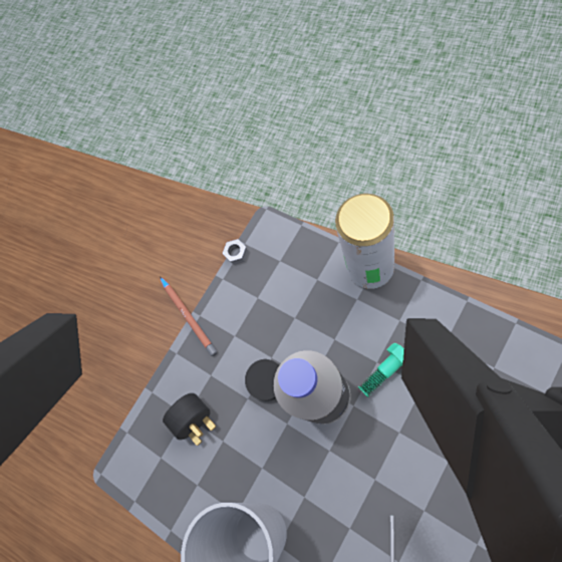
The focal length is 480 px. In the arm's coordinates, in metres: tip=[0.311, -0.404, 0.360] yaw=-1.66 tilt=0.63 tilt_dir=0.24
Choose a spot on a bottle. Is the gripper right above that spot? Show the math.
Bottle: at (311, 387)
Going straight down, the gripper lands at: (351, 418)
Gap right in the picture: about -0.017 m
Gap up in the picture: about 0.015 m
Picture right, in the arm's axes = (cos(yaw), sin(yaw)) = (cos(-1.66), sin(-1.66)) = (-0.089, -0.996)
Picture up, in the arm's axes = (-sin(yaw), cos(yaw)) = (0.996, -0.089)
Move = gap right * picture right + gap up * picture up = -0.017 * (-0.089, -0.996) + 0.015 * (0.996, -0.089) = (0.016, 0.016) m
Goal = tip + move = (0.311, -0.404) + (0.016, 0.016) = (0.327, -0.388) m
Length of the move = sqrt(0.016^2 + 0.016^2) = 0.023 m
Lined up (within 0.02 m)? 0.023 >= 0.02, so no
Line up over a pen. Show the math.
Pen: at (189, 318)
Going straight down, the gripper lands at: (351, 418)
Gap right in the picture: about -0.189 m
Gap up in the picture: about 0.116 m
Picture right, in the arm's axes = (cos(yaw), sin(yaw)) = (cos(-1.66), sin(-1.66)) = (-0.089, -0.996)
Picture up, in the arm's axes = (-sin(yaw), cos(yaw)) = (0.996, -0.089)
Move = gap right * picture right + gap up * picture up = -0.189 * (-0.089, -0.996) + 0.116 * (0.996, -0.089) = (0.132, 0.178) m
Goal = tip + move = (0.311, -0.404) + (0.132, 0.178) = (0.443, -0.226) m
Length of the move = sqrt(0.132^2 + 0.178^2) = 0.222 m
Lined up to begin with (within 0.02 m)? 0.222 >= 0.02, so no
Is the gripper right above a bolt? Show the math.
Bolt: at (384, 369)
Going straight down, the gripper lands at: (351, 418)
Gap right in the picture: about 0.038 m
Gap up in the picture: about 0.047 m
Picture right, in the arm's axes = (cos(yaw), sin(yaw)) = (cos(-1.66), sin(-1.66)) = (-0.089, -0.996)
Picture up, in the arm's axes = (-sin(yaw), cos(yaw)) = (0.996, -0.089)
Move = gap right * picture right + gap up * picture up = 0.038 * (-0.089, -0.996) + 0.047 * (0.996, -0.089) = (0.043, -0.042) m
Goal = tip + move = (0.311, -0.404) + (0.043, -0.042) = (0.354, -0.446) m
Length of the move = sqrt(0.043^2 + (-0.042)^2) = 0.060 m
Lined up (within 0.02 m)? 0.060 >= 0.02, so no
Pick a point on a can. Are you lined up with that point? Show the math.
Can: at (367, 239)
Going straight down, the gripper lands at: (351, 418)
Gap right in the picture: about 0.031 m
Gap up in the picture: about 0.145 m
Picture right, in the arm's axes = (cos(yaw), sin(yaw)) = (cos(-1.66), sin(-1.66)) = (-0.089, -0.996)
Picture up, in the arm's axes = (-sin(yaw), cos(yaw)) = (0.996, -0.089)
Move = gap right * picture right + gap up * picture up = 0.031 * (-0.089, -0.996) + 0.145 * (0.996, -0.089) = (0.142, -0.044) m
Goal = tip + move = (0.311, -0.404) + (0.142, -0.044) = (0.453, -0.448) m
Length of the move = sqrt(0.142^2 + (-0.044)^2) = 0.149 m
Lined up (within 0.02 m)? 0.149 >= 0.02, so no
